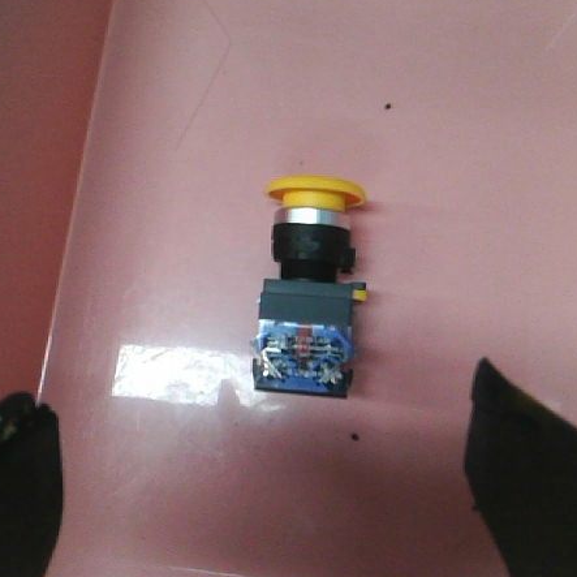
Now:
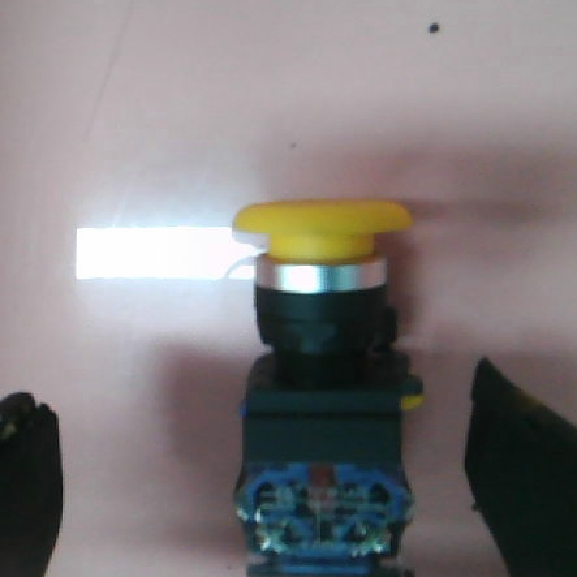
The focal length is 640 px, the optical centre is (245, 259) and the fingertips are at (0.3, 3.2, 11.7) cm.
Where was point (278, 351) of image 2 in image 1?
[283, 262]
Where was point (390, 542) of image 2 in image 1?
[342, 379]
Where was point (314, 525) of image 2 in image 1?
[297, 360]
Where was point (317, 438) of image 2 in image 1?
[302, 306]
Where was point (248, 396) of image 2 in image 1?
[264, 286]
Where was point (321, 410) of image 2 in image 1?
[306, 291]
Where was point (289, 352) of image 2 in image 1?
[291, 259]
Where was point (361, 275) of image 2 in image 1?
[337, 219]
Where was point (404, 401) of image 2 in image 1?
[355, 293]
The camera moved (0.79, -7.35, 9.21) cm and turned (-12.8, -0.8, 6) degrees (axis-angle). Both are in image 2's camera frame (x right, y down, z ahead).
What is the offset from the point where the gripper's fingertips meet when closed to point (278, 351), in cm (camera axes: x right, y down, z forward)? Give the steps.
Same point in image 1: (283, 262)
Lens distortion: small
Without the rotation = (283, 262) rotated by (12.8, 0.8, -6) degrees = (286, 112)
Parallax in y = 112 - 351 = -239 px
Pixels from centre = 112 - 259 = -147 px
Depth = (focal length * move down - pixels from centre * move ahead) / parallax = (640 * (-7.35) - (-147) * 9.21) / (-239) = (-4704 - (-1353.87)) / (-239) = -3350.13 / (-239) = 14.0 cm
Right of the camera = (x - centre x) * depth / focal length = (278 - 245) * 14.0 / 640 = 0.7 cm
Down from the camera = (y - centre y) * depth / focal length = (351 - 259) * 14.0 / 640 = 2.0 cm
From the fingertips = (right, down, depth) - fingertips = (0.7, 2.0, 14.0) - (0.3, 3.2, 11.7) = (0.4, -1.2, 2.3) cm
Between the fingers? no
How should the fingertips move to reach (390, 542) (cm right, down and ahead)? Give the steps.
Same point in image 1: (342, 379)
Lens distortion: small
Without the rotation = (342, 379) rotated by (12.8, 0.8, -6) degrees = (354, 224)
Parallax in y = 224 - 542 = -318 px
Pixels from centre = 224 - 259 = -35 px
Depth = (focal length * move down - pixels from centre * move ahead) / parallax = (640 * (-7.35) - (-35) * 9.21) / (-318) = (-4704 - (-322.35)) / (-318) = -4381.65 / (-318) = 13.8 cm
Right of the camera = (x - centre x) * depth / focal length = (390 - 245) * 13.8 / 640 = 3.1 cm
Down from the camera = (y - centre y) * depth / focal length = (542 - 259) * 13.8 / 640 = 6.1 cm
From the fingertips = (right, down, depth) - fingertips = (3.1, 6.1, 13.8) - (0.3, 3.2, 11.7) = (2.8, 2.9, 2.1) cm
Between the fingers? no
